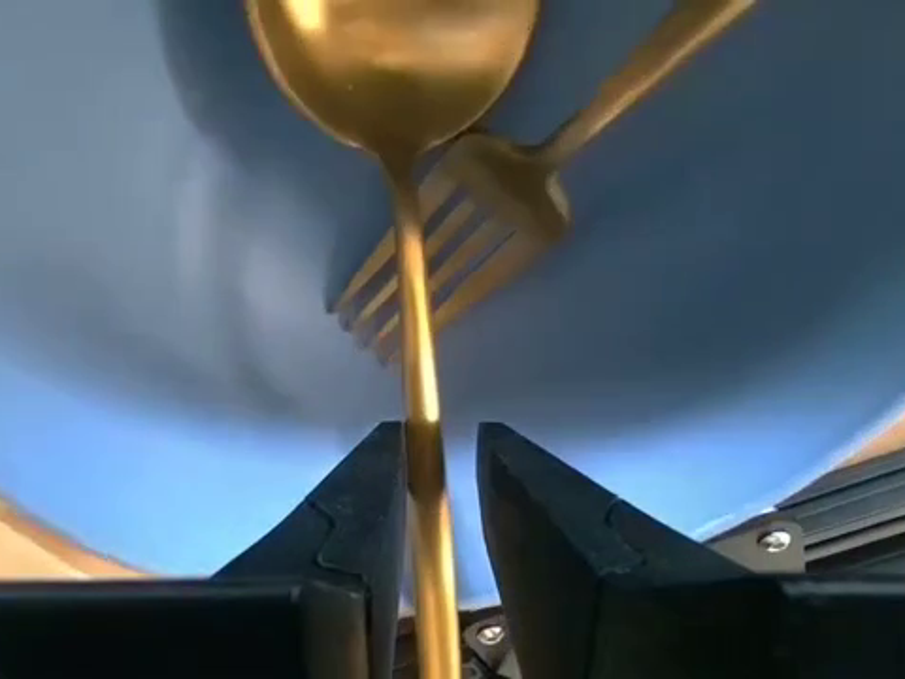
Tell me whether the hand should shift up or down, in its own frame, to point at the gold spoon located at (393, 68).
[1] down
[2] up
2
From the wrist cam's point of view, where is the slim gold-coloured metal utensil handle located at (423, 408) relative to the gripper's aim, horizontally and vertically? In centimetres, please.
0.5 centimeters left and 0.9 centimeters up.
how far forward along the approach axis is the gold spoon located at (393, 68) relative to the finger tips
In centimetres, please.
1.7 centimeters.
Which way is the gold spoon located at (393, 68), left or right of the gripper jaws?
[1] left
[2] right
1
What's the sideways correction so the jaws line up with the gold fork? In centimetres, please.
1.0 centimeters right.
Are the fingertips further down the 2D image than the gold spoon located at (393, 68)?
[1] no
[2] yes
2
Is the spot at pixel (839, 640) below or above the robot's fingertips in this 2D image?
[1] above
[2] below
2
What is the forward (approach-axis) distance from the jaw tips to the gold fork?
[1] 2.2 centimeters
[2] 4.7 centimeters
1
